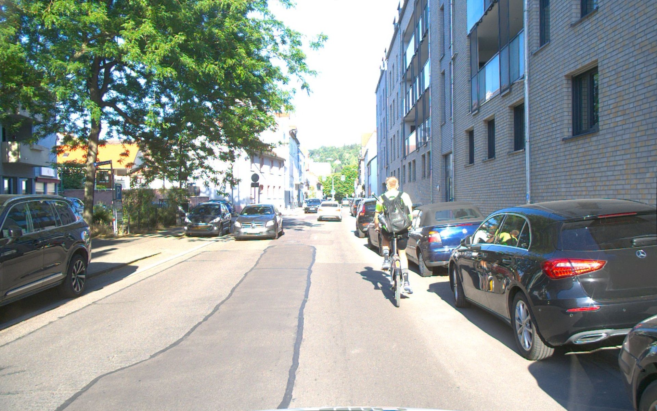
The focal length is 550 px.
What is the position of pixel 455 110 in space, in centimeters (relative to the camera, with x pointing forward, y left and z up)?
(2214, -489, 351)

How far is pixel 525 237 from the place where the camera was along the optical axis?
5902 millimetres

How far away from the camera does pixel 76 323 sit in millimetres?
7757

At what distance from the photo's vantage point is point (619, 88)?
9.55 meters

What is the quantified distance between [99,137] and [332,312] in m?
20.3

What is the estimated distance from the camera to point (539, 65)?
1298 cm

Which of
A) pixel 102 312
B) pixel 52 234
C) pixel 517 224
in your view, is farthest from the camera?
pixel 52 234

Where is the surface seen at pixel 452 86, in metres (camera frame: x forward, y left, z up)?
(22.44, -4.82, 4.48)

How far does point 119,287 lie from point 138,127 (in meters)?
18.4

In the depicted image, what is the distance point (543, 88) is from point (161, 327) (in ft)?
32.2

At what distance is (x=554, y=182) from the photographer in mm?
12257

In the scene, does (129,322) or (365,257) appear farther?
(365,257)

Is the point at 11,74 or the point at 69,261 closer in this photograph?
the point at 69,261

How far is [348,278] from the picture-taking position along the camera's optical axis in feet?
36.3

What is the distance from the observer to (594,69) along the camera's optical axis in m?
10.9

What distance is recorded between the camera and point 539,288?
5076 millimetres

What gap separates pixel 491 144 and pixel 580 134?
23.3 ft

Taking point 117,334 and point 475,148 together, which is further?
point 475,148

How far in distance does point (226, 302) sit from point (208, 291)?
1277 millimetres

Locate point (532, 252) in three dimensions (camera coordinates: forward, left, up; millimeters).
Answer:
(5465, -1968, -475)

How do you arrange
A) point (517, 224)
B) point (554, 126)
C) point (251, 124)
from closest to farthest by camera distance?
point (517, 224)
point (554, 126)
point (251, 124)

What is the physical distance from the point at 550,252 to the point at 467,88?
15.9m

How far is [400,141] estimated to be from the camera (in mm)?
41223
